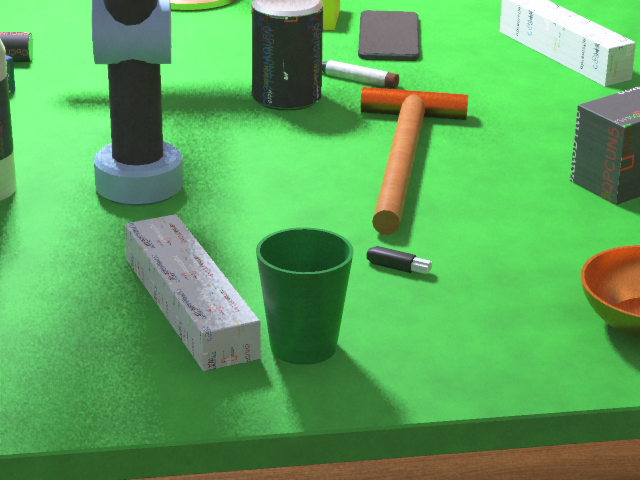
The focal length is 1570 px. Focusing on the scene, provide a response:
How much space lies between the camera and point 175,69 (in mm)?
1747

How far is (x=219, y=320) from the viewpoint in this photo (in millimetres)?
1208

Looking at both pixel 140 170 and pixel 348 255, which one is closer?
pixel 348 255

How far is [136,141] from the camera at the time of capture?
143.7cm

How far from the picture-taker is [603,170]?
147.0cm

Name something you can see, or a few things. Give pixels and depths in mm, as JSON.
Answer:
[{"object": "marker", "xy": [360, 74], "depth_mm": 1714}, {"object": "box", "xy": [569, 40], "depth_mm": 1756}]

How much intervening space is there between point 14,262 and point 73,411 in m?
0.238

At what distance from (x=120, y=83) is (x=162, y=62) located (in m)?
0.043

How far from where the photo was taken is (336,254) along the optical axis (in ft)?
4.027

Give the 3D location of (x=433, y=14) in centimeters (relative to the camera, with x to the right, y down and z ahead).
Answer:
(13.8, -27.4, 191.5)

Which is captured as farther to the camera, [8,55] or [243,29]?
[243,29]

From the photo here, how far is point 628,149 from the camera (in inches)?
57.00

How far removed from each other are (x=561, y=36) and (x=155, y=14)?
0.566 m

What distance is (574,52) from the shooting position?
1.753 m

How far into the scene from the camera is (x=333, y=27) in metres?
1.859

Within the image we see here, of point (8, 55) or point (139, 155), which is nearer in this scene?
point (139, 155)

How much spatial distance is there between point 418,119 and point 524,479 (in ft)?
3.677

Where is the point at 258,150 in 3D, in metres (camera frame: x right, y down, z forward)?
(-0.061, -0.089, 1.564)
